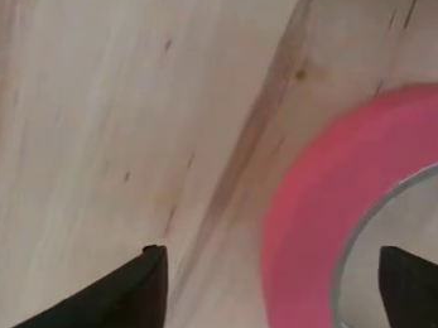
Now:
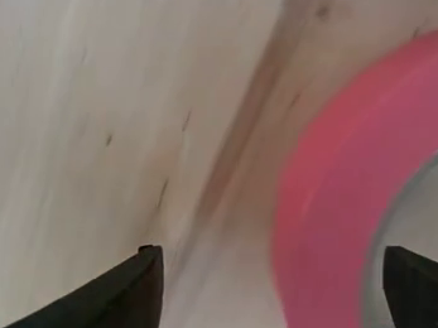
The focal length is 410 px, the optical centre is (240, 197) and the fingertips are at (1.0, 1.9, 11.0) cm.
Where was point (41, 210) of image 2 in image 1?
[71, 232]
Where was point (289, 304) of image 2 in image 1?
[270, 311]
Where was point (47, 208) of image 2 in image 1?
[76, 231]
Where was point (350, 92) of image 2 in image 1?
[323, 139]
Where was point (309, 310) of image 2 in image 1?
[286, 317]
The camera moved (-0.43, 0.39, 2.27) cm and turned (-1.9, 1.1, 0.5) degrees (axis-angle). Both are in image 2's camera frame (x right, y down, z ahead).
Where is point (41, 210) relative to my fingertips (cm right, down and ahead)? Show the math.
In image 1: (71, 232)
Lens distortion: small, but there's too little parallax to triangulate reliably
Estimated depth ≈ 10.5 cm
Right of the camera = (x − centre x) × depth ÷ focal length = (41 − 240) × 10.5 ÷ 410 = -5.1 cm
Down from the camera = (y − centre y) × depth ÷ focal length = (210 − 197) × 10.5 ÷ 410 = 0.3 cm
From the fingertips = (right, down, depth) − fingertips = (-5.1, 0.3, 10.5) − (1.0, 1.9, 11.0) = (-6.1, -1.6, -0.5) cm
Would the fingertips close on that exact spot? no
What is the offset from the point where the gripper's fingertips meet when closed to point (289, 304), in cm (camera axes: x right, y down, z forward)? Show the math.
In image 1: (270, 311)
Lens distortion: small
With the camera's turn undone = (270, 311) rotated by (1.9, -1.1, -0.5) degrees = (263, 296)
Disparity in x = 263 − 289 = -26 px
Pixels from centre = 263 − 240 = 23 px
Depth = (focal length × move right − pixels from centre × move ahead) ÷ disparity = (410 × (-0.43) − 23 × 2.27) ÷ (-26) = (-176.3 − 52.21) ÷ (-26) = -228.51 ÷ (-26) = 8.8 cm
Right of the camera = (x − centre x) × depth ÷ focal length = (289 − 240) × 8.8 ÷ 410 = 1.1 cm
Down from the camera = (y − centre y) × depth ÷ focal length = (304 − 197) × 8.8 ÷ 410 = 2.3 cm
From the fingertips = (right, down, depth) − fingertips = (1.1, 2.3, 8.8) − (1.0, 1.9, 11.0) = (0.1, 0.4, -2.2) cm
Would the fingertips close on that exact spot? yes
